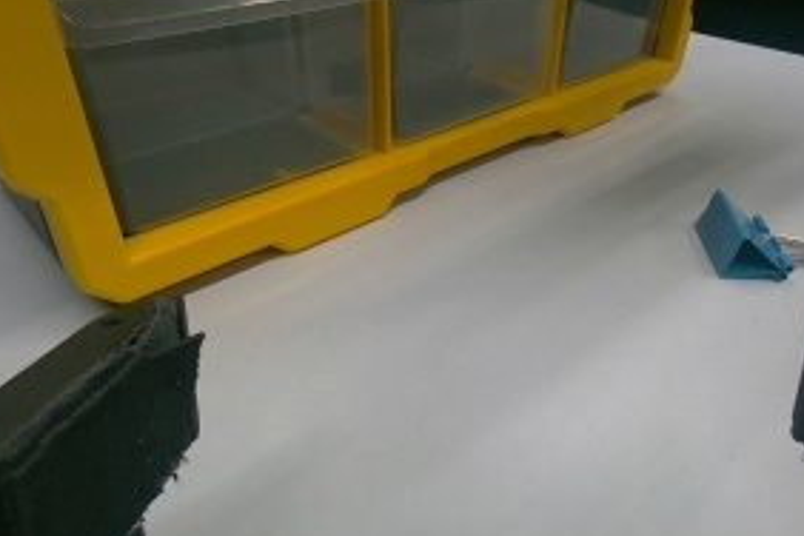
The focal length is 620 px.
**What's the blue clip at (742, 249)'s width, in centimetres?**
2.6 cm

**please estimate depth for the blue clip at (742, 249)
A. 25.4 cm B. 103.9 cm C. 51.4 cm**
A

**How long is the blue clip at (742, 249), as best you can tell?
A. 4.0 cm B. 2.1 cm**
A

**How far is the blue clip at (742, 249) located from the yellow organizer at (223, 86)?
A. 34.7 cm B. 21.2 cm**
B

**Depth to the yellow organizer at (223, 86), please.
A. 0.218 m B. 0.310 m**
A

